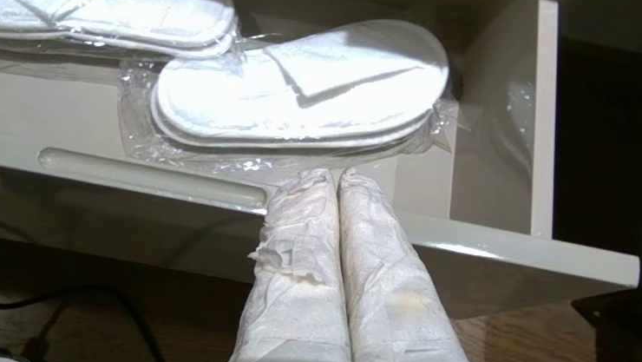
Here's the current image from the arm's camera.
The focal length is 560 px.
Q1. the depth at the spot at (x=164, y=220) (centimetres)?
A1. 33.8 centimetres

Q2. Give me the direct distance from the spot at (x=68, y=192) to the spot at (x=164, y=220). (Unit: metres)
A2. 0.057 metres

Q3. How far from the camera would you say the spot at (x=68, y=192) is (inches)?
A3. 12.2 inches

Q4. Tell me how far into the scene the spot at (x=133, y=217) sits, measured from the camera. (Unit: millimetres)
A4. 344 millimetres

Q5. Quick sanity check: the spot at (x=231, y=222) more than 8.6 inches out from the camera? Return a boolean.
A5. true

